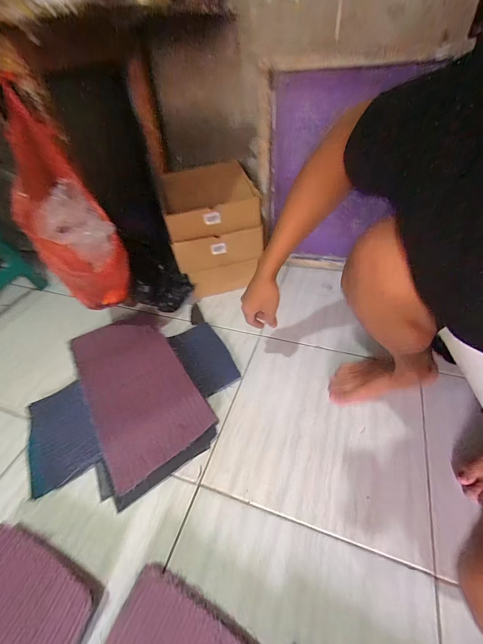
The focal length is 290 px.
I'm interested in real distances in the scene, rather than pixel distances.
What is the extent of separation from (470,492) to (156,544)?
1.819ft

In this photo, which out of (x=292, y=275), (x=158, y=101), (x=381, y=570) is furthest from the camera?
(x=292, y=275)

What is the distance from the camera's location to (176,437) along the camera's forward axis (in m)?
0.620

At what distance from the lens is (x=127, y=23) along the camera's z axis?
1.969ft

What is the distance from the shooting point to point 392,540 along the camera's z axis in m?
0.485

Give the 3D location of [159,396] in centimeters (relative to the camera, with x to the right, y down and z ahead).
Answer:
(-19.5, 17.6, 69.6)

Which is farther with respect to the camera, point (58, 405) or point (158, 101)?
point (158, 101)

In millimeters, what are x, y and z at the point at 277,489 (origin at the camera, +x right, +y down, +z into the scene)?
(69, 316, 554)

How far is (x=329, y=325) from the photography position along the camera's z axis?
843 mm

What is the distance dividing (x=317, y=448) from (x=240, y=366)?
267 mm

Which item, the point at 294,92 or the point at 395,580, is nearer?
the point at 395,580

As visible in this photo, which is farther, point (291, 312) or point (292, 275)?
point (292, 275)

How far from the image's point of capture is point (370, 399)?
652 millimetres

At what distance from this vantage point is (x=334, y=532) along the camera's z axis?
49.8 centimetres

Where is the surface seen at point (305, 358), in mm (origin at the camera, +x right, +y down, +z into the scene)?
(166, 96, 767)

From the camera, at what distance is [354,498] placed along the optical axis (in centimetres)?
53.4

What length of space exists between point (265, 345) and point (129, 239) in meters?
0.468

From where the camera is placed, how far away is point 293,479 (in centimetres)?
56.8

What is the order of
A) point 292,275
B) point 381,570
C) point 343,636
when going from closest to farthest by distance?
point 343,636 → point 381,570 → point 292,275

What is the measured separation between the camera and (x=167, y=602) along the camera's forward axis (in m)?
0.419

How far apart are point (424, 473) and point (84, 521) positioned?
2.077 feet

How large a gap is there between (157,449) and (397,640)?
1.551 ft

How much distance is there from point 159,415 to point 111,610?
0.313 metres
